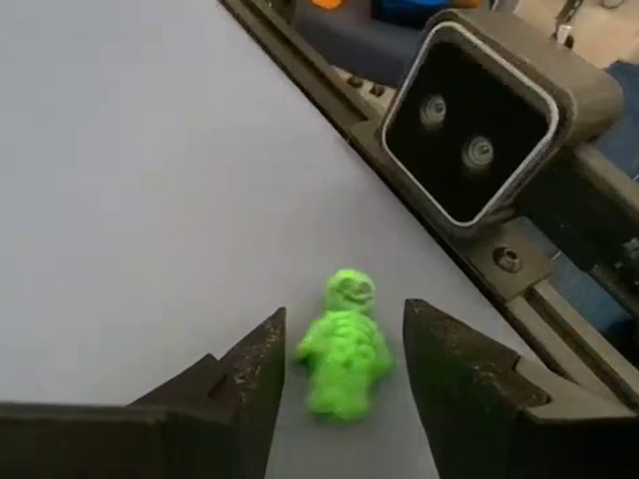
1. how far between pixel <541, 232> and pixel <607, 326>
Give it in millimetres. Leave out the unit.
33
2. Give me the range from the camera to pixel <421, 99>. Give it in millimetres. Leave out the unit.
121
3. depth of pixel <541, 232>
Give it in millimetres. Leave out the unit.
126
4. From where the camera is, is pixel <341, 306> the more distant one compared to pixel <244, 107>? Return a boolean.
False
